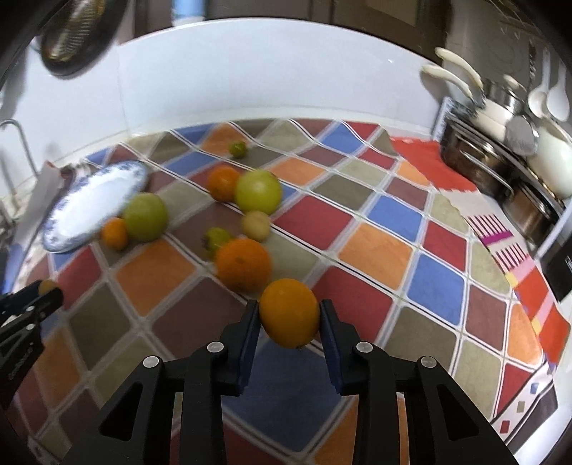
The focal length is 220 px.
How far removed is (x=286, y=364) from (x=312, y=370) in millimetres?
18

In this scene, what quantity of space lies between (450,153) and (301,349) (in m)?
0.539

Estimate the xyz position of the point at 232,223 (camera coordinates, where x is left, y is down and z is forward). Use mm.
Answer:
(59, -24, 222)

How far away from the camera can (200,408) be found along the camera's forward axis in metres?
0.044

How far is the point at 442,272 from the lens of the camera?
0.194 m

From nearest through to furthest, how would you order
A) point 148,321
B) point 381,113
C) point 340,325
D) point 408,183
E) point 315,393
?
point 340,325, point 315,393, point 148,321, point 408,183, point 381,113

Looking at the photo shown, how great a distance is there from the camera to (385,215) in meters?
0.248

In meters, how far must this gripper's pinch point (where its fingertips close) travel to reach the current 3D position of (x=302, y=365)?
0.045

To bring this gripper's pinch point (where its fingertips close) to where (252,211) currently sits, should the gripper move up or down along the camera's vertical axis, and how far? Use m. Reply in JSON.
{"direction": "up", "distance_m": 0.069}

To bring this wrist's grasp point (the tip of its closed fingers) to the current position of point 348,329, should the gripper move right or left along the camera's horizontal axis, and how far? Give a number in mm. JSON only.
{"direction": "right", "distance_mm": 24}

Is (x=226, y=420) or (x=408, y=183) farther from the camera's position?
(x=408, y=183)

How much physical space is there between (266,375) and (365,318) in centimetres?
8.6

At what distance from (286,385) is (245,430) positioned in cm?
4.3

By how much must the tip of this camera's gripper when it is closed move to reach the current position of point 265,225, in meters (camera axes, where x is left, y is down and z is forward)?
(0.022, -0.055, 0.066)

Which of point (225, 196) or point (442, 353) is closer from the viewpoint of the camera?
point (442, 353)

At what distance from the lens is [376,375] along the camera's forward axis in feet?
0.188

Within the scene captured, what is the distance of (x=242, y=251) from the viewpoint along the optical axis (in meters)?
0.152

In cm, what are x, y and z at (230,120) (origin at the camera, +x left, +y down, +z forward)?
(10.4, -22.3, 33.7)

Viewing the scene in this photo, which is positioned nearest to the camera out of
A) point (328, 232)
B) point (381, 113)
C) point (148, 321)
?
point (148, 321)

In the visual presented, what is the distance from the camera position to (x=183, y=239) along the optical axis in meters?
0.201

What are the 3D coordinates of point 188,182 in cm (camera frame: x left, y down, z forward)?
(13.8, -8.7, 27.0)

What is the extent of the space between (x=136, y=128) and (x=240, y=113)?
0.211 m

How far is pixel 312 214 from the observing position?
23.8 centimetres

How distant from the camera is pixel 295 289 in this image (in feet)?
0.356

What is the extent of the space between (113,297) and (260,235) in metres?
0.152

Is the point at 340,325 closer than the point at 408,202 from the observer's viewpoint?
Yes

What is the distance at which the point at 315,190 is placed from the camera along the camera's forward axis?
0.891 ft
